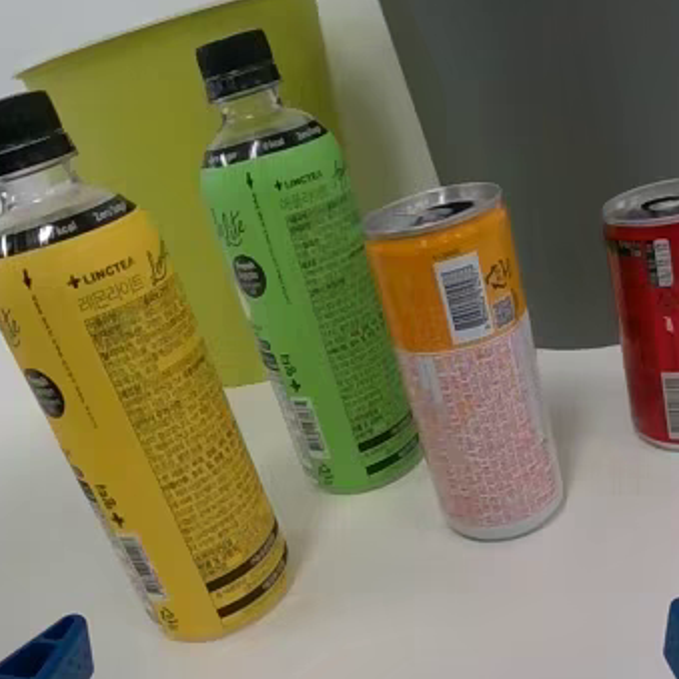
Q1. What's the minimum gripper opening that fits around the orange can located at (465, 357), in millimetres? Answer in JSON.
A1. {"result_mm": 50}

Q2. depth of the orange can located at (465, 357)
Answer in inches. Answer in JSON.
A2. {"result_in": 11.0}

